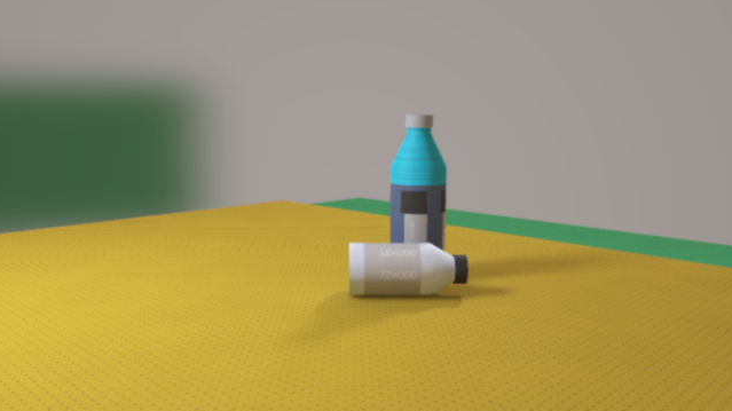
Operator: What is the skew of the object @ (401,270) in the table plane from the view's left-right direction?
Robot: 1 deg
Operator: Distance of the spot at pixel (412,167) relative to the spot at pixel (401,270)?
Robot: 0.118m
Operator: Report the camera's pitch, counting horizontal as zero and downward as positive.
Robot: 8 deg
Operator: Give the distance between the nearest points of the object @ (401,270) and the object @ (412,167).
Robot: 0.009m
